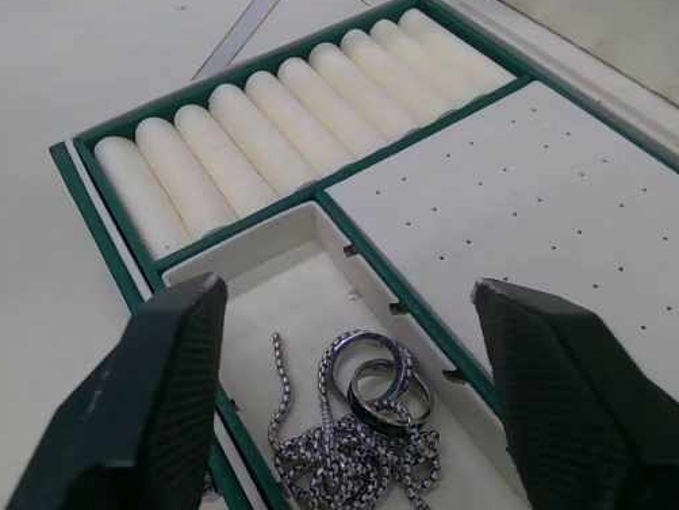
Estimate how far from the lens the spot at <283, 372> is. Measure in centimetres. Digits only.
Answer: 13.7
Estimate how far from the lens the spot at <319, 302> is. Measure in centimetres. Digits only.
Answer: 15.0
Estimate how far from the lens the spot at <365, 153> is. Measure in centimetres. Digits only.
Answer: 17.0
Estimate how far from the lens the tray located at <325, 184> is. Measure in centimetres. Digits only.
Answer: 16.2
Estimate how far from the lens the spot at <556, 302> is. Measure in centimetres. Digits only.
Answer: 9.0
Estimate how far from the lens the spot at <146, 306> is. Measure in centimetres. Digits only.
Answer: 8.0
